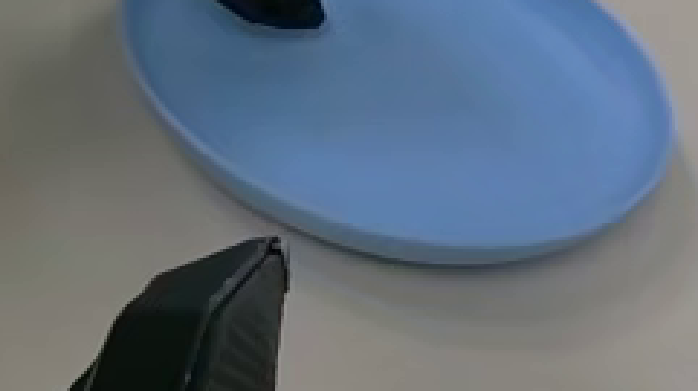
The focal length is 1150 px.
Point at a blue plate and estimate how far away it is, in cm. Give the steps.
Location: (470, 117)
Opposite edges: (124, 7), (664, 161)
Size in the image = √((664 - 124)² + (161 - 7)²) = 562 px
Physical size ≈ 18.0 cm
Depth = focal length · physical size / size in the image = 1150 · 18.0 / 562 = 36.8 cm
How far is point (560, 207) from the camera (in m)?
0.362
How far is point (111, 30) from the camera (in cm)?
36.8
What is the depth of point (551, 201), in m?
0.364
